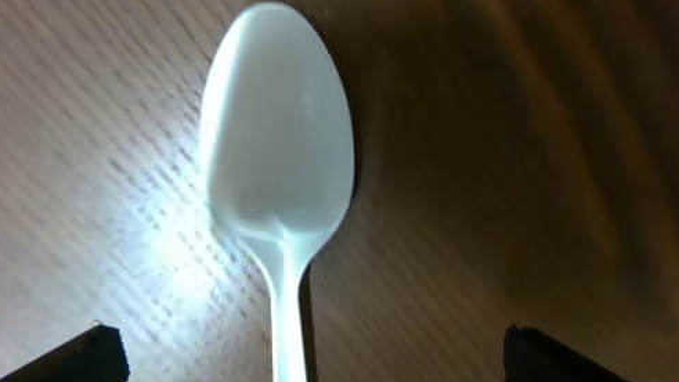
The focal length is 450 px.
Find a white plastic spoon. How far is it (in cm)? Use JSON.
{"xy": [275, 122], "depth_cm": 10.9}
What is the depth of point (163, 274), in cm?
12.9
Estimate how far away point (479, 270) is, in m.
0.12
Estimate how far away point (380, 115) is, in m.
0.11
